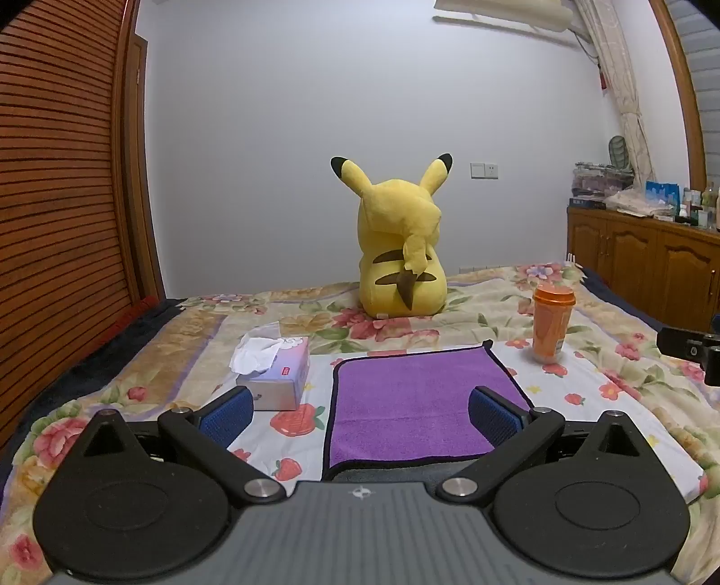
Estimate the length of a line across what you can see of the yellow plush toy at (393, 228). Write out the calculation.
Real size ≈ 35.6 cm
Edges: (392, 179), (396, 316)
Apparent size = √((396 − 392)² + (316 − 179)²) = 137 px
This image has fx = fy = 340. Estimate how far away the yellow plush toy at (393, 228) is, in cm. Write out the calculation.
Distance from the camera = focal length × real size ÷ apparent size = 340 × 35.6 ÷ 137 = 88.4 cm
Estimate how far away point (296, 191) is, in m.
1.73
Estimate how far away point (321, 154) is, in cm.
166.5
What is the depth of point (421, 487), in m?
0.06
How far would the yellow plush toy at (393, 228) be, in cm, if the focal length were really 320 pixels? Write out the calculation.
Distance from the camera = focal length × real size ÷ apparent size = 320 × 35.6 ÷ 137 = 83.2 cm
